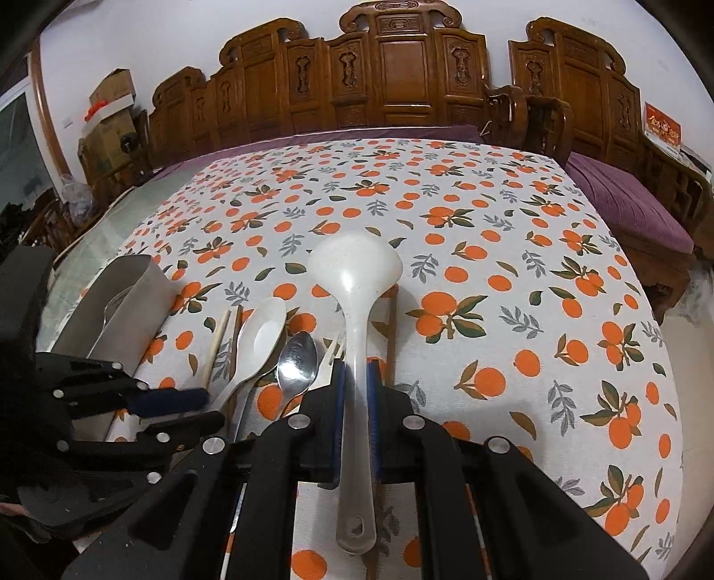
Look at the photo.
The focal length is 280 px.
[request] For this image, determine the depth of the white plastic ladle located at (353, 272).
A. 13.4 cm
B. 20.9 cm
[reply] A.
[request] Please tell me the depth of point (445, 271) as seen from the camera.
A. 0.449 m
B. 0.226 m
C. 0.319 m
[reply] B.
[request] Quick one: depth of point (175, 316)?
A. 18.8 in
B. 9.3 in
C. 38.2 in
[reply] B.
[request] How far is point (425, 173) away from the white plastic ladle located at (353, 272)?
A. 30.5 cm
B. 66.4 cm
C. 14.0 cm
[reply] A.
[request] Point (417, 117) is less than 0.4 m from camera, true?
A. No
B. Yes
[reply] A.
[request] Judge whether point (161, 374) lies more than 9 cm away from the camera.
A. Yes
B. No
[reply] A.
